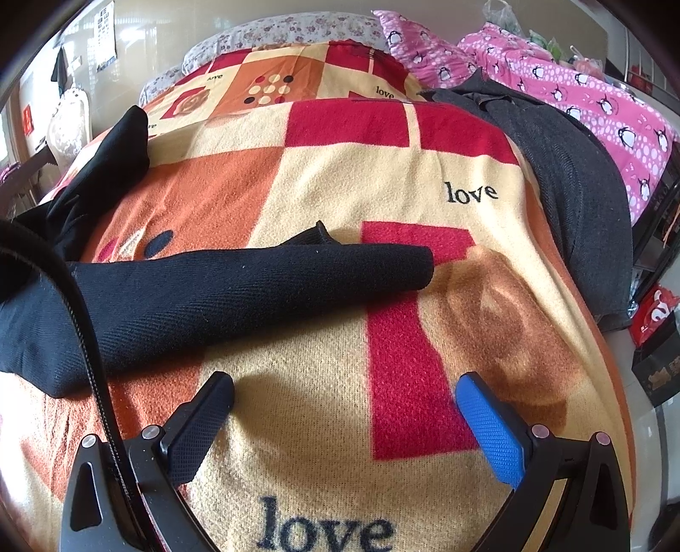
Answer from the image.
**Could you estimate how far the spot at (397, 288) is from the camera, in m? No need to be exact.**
0.13 metres

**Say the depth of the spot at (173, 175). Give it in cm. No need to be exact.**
22 centimetres

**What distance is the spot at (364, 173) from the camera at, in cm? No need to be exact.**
21 centimetres

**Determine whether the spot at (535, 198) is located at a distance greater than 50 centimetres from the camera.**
no

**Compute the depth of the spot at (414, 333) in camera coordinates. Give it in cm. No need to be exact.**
13 centimetres

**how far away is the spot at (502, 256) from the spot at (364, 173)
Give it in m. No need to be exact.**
0.14 metres

